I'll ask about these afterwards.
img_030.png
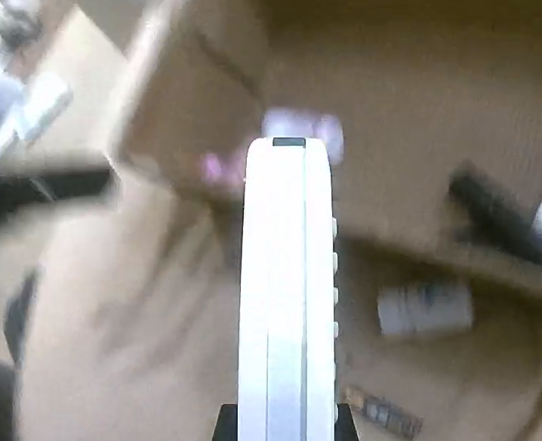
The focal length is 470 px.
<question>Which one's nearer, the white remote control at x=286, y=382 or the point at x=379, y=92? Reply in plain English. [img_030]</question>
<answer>The white remote control at x=286, y=382 is closest.</answer>
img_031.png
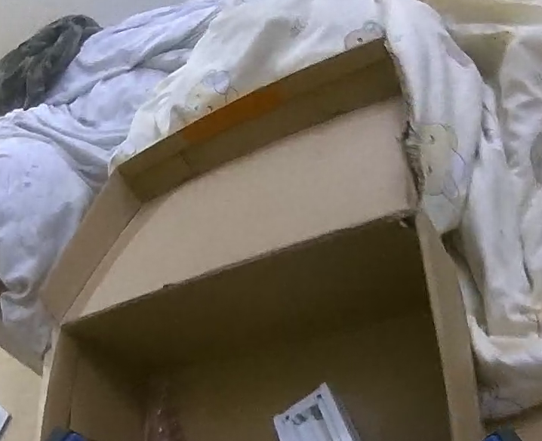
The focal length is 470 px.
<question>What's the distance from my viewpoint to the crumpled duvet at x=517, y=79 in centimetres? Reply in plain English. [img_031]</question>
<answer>That's 34.5 cm.</answer>
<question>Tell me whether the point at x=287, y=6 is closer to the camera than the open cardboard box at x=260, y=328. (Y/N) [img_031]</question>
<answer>N.</answer>
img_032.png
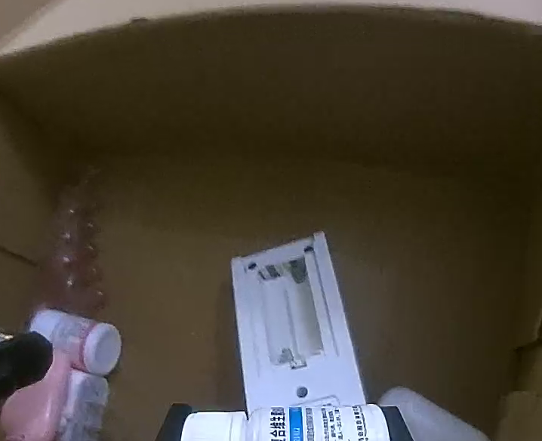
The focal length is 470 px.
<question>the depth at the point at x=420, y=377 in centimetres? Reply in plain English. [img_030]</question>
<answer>Approximately 21.4 cm.</answer>
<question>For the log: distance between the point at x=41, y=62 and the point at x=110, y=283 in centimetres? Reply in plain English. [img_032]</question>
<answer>My estimate is 12.5 cm.</answer>
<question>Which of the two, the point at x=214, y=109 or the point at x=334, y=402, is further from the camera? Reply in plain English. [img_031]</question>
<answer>It's the point at x=214, y=109.</answer>
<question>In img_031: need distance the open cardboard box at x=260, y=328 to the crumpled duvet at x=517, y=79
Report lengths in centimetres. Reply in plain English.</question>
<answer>Around 29.6 cm.</answer>
